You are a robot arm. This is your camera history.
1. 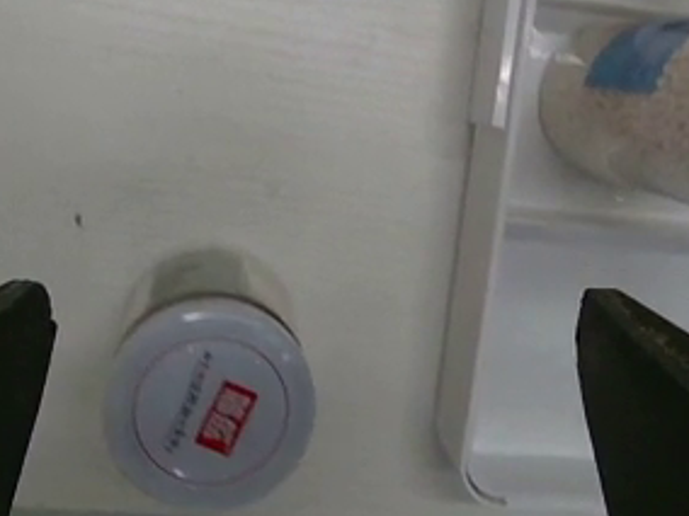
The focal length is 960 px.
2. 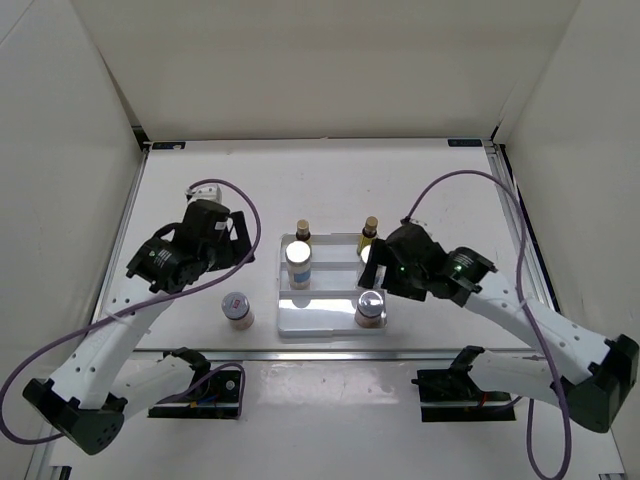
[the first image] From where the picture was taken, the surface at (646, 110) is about 280 millimetres away.
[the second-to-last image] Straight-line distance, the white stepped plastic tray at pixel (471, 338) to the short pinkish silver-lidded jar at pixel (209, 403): 113 millimetres.
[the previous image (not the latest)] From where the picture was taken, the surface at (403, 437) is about 388 millimetres away.
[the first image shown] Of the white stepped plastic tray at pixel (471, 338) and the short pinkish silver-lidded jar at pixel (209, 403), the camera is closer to the short pinkish silver-lidded jar.
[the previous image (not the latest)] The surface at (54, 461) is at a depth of 369 millimetres.
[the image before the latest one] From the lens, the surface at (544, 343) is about 384 millimetres away.
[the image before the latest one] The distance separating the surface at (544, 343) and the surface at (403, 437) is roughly 68 millimetres.
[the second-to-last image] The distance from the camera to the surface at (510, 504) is 353 millimetres.
